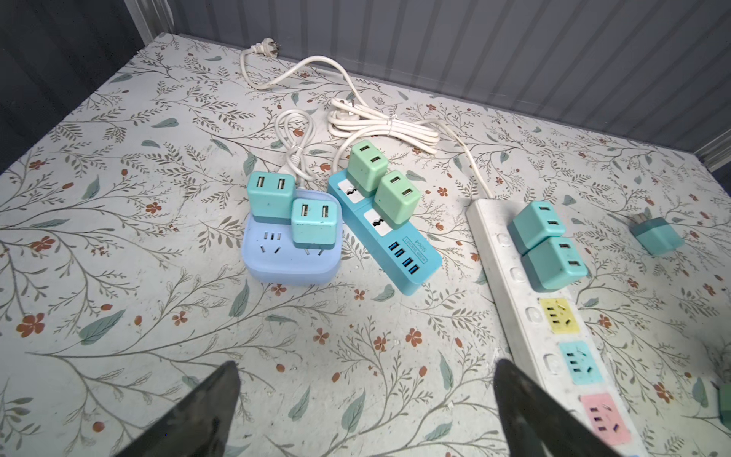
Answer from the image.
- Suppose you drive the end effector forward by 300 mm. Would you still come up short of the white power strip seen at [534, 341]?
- Nope
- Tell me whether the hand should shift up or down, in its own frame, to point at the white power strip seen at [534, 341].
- Down
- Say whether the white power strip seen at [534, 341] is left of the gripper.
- Nope
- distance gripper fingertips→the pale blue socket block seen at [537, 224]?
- About 264 mm
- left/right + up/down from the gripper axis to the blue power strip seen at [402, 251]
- Right 42 mm and down 58 mm
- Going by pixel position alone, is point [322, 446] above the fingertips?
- Nope
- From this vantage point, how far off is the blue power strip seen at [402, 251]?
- About 278 mm
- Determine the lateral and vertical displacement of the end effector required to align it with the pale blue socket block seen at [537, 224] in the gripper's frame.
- Right 186 mm and down 32 mm
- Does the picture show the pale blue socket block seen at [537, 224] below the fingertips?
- Nope
